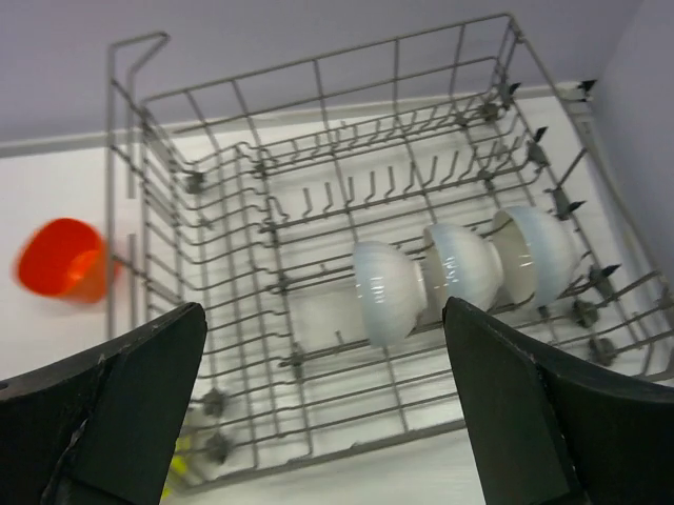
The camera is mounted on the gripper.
Q: Approach-axis distance from fingertips to the large white bowl seen at x=537, y=249, please.
[A] 0.314 m [B] 0.106 m [C] 0.182 m
A: C
Q: Is the large white bowl seen at x=537, y=249 left or right of the gripper, and by how much?
[A] left: 0.200 m [B] right: 0.200 m
A: B
